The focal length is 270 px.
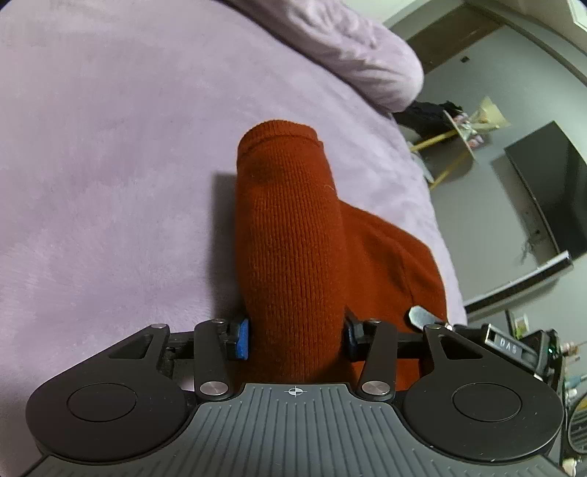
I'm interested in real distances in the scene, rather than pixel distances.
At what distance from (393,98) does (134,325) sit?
0.77 meters

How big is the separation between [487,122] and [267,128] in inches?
78.43

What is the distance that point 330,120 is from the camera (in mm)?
397

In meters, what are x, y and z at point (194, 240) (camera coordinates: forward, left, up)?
(0.162, 0.061, 0.001)

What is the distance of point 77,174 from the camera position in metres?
0.12

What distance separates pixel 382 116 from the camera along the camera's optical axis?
0.67 m

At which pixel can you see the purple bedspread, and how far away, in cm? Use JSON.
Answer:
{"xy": [110, 184], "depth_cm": 13.6}

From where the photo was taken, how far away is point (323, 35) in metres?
0.48

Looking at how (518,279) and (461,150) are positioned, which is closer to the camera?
(518,279)

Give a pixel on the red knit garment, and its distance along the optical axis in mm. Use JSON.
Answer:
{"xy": [294, 257], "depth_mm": 123}

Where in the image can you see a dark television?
(550, 195)

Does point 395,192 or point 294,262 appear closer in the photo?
point 294,262

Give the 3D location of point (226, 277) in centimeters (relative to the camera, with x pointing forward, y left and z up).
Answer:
(16.5, 4.1, -2.2)

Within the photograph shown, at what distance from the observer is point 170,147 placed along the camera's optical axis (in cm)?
17.7

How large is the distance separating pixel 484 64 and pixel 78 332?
310.9 cm

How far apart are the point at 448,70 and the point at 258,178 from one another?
304.1 centimetres

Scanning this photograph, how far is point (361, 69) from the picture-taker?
22.11 inches

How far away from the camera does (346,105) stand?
0.50 metres

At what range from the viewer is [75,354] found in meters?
0.09

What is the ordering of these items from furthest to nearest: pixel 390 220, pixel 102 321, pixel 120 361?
pixel 390 220 > pixel 102 321 > pixel 120 361
